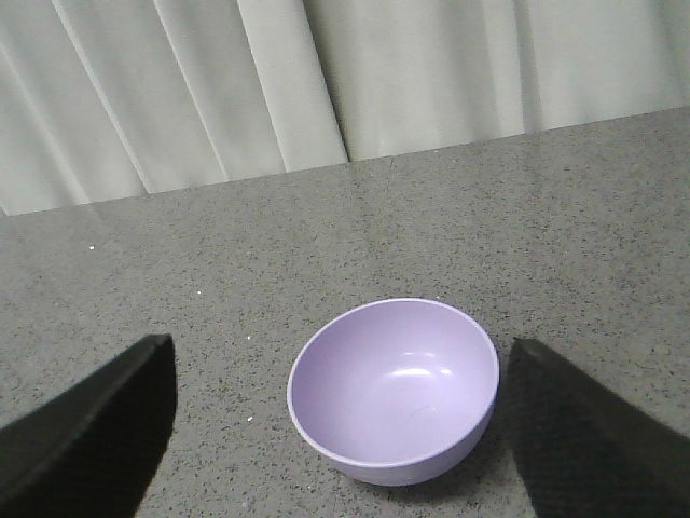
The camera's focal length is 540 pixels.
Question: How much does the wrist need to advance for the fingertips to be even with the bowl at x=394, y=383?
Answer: 0.216 meters

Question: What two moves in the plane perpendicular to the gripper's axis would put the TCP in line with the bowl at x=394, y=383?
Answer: 0.038 meters right, 0.158 meters down

